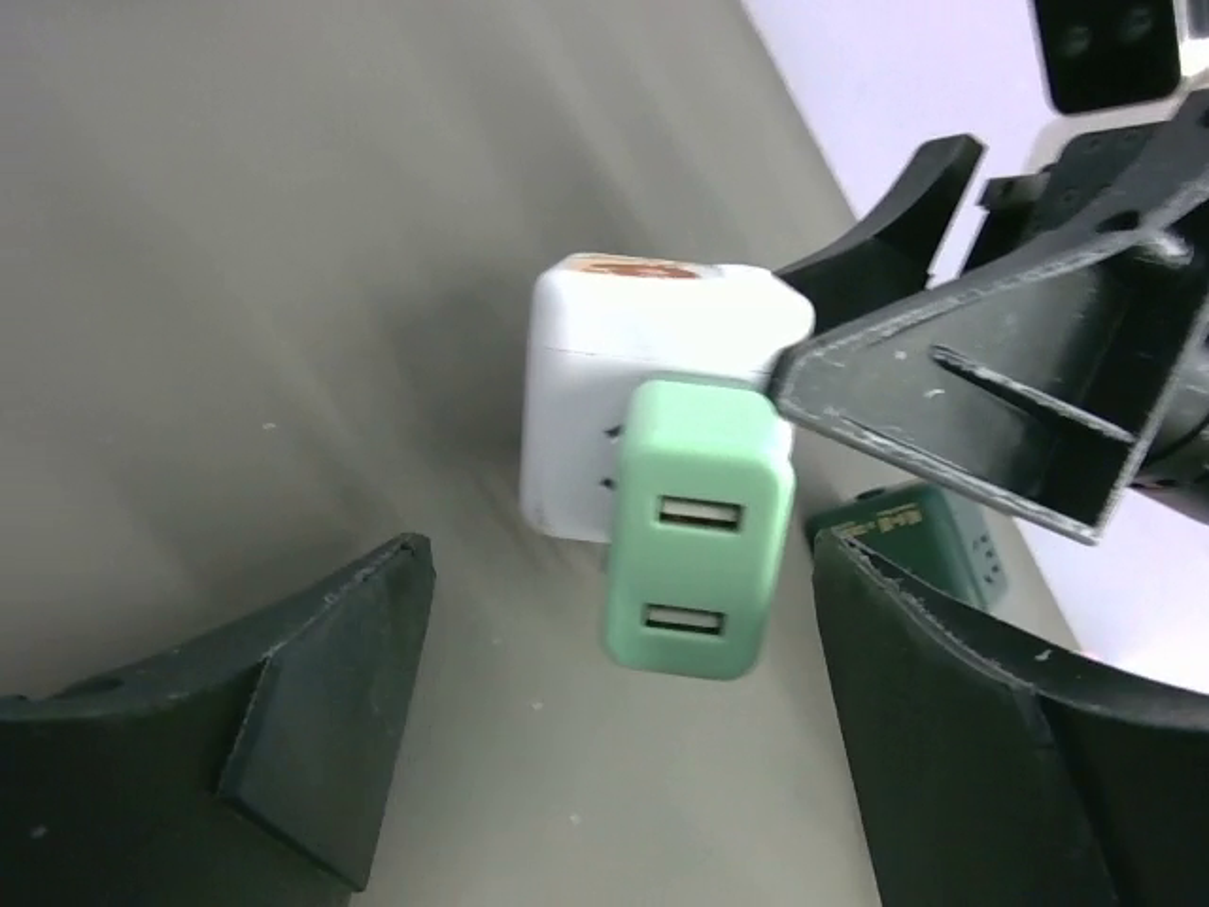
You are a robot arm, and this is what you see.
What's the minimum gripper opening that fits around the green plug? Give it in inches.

1.1 inches

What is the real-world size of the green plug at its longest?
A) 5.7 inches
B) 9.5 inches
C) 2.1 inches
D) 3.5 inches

C

